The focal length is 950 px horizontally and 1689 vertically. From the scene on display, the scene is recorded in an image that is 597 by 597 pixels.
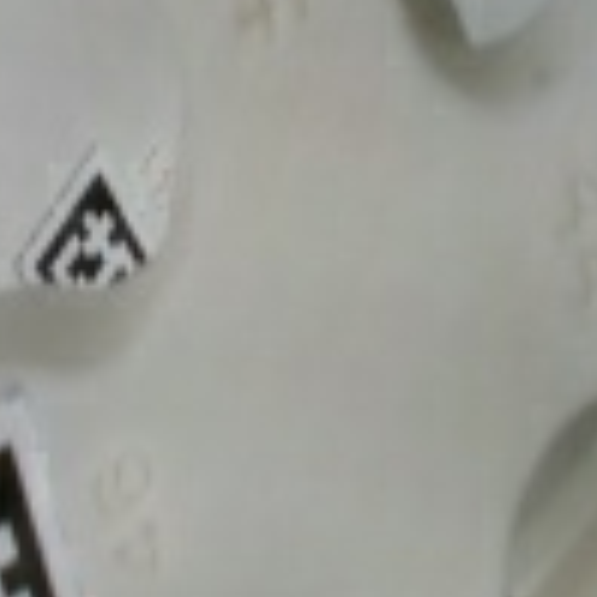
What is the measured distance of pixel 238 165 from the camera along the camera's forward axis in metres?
0.096

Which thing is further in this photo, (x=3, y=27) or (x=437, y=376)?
(x=3, y=27)

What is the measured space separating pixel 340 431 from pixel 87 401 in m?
0.027

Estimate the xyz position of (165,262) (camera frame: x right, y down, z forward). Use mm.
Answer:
(-14, -2, 100)

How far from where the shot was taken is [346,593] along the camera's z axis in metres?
0.109

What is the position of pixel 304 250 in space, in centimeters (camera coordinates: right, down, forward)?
(0.1, -0.3, 9.9)

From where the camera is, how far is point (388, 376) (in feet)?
0.338

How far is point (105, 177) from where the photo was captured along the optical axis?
20.9 centimetres

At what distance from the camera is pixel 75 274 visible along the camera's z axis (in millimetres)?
213

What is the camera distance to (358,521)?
4.21 inches

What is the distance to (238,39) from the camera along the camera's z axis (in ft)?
0.305

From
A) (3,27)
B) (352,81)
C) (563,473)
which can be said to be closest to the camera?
(352,81)

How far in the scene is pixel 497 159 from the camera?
0.098 metres

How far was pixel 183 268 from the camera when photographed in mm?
99

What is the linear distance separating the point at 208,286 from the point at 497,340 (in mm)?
31

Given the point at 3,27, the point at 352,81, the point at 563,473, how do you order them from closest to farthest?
the point at 352,81 < the point at 3,27 < the point at 563,473

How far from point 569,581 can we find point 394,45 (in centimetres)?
14.7

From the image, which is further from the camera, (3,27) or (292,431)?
(3,27)

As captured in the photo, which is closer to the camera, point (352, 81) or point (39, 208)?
point (352, 81)

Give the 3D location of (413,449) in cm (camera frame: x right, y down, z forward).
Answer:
(1.3, 0.9, 10.5)

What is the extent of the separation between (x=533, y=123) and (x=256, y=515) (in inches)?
1.50

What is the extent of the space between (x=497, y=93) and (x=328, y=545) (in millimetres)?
34

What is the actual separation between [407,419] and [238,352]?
1.9cm
